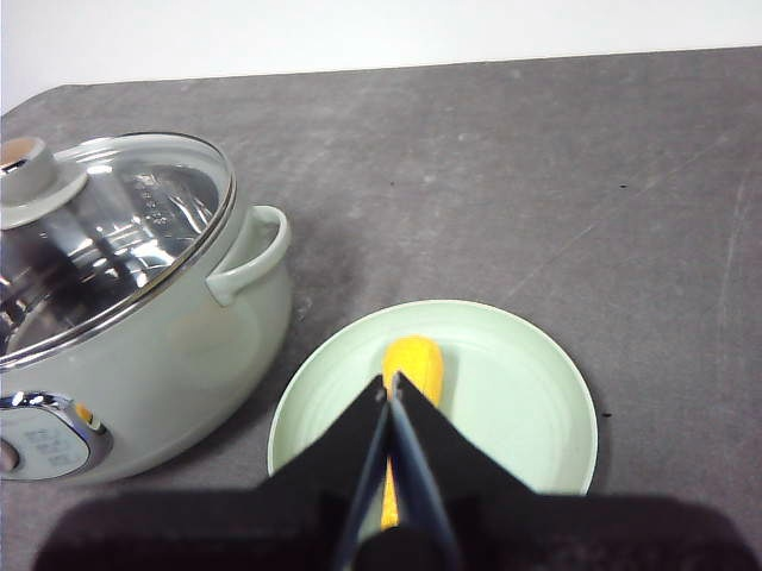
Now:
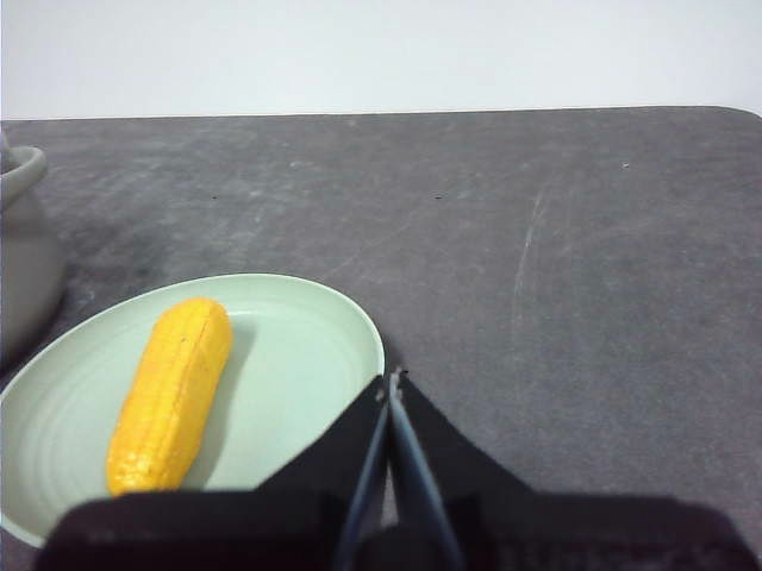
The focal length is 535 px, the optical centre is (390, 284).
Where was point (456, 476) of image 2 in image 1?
on the gripper
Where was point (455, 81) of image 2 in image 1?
[637, 18]
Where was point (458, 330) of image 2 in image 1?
[659, 368]
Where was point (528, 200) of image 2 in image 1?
[728, 192]
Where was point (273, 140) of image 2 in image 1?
[436, 103]
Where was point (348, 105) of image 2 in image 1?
[510, 50]
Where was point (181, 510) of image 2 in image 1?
on the gripper
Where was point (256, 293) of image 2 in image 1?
[457, 318]
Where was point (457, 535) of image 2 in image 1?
on the gripper
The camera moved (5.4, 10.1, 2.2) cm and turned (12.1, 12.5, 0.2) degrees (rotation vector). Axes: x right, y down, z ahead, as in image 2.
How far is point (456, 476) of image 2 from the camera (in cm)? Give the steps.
Same point in image 1: it moves with the camera, so can't triangulate
Depth ≈ 8.3 cm
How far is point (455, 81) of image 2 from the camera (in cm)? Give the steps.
Same point in image 1: (637, 18)
Lens distortion: small
Without the rotation = (637, 18) rotated by (-12.1, -12.5, -0.2) degrees = (493, 160)
Disparity in y = 160 − 81 = 79 px
Pixels from centre = 160 − 284 = -124 px
Depth = (focal length × move down − pixels from centre × move ahead) ÷ disparity = (535 × 10.1 − (-124) × 2.2) ÷ 79 = (5403.5 − (-272.8)) ÷ 79 = 5676.3 ÷ 79 = 71.9 cm
